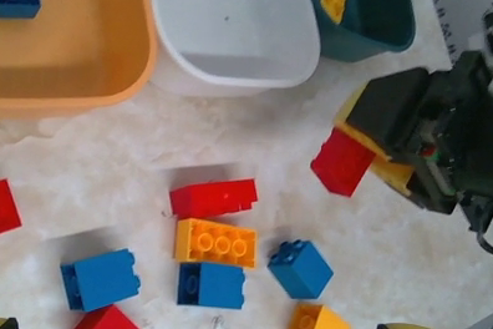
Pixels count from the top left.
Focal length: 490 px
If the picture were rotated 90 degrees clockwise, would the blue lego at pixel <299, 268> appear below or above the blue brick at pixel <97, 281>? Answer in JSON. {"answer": "below"}
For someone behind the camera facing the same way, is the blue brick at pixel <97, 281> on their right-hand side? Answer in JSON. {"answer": "no"}
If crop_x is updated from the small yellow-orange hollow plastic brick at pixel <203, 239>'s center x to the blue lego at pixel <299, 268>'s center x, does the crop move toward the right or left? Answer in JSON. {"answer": "right"}
